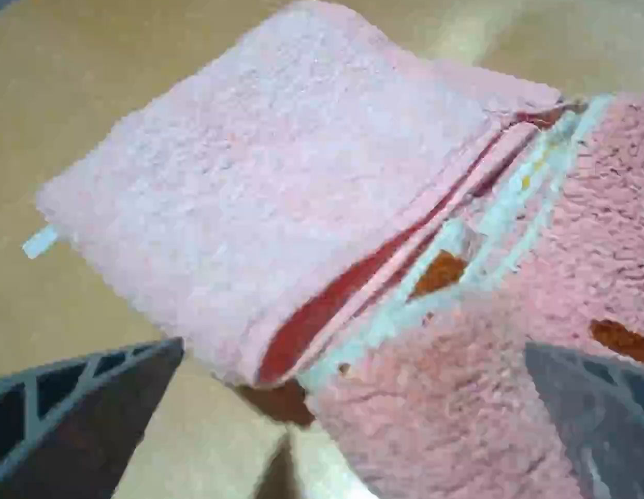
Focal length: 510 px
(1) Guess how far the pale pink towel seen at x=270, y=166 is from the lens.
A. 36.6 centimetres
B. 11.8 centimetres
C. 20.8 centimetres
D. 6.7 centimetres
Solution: C.
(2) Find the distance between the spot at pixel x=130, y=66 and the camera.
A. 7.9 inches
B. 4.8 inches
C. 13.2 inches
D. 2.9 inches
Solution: C.
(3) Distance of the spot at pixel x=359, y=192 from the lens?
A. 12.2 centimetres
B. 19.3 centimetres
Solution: B.
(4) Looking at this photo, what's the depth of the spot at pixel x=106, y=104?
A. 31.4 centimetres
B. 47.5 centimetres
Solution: A.
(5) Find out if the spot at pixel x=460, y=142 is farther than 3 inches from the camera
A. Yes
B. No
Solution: A.
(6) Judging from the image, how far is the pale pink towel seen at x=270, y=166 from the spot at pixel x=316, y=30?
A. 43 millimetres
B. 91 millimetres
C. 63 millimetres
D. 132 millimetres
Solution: B.
